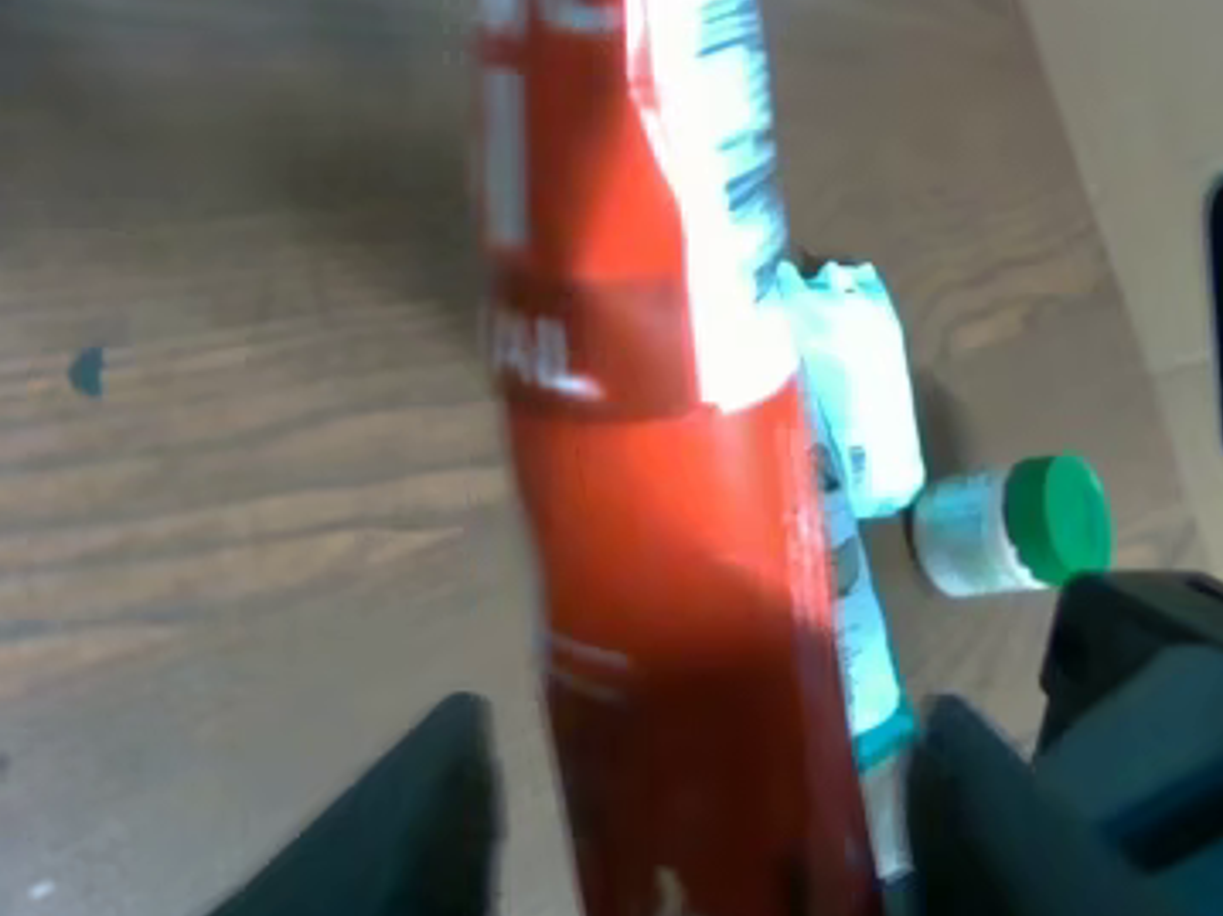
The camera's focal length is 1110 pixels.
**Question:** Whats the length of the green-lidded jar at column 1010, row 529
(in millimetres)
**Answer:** 102 mm

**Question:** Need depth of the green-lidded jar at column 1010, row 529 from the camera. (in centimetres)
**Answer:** 56 cm

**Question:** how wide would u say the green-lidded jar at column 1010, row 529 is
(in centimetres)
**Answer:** 6 cm

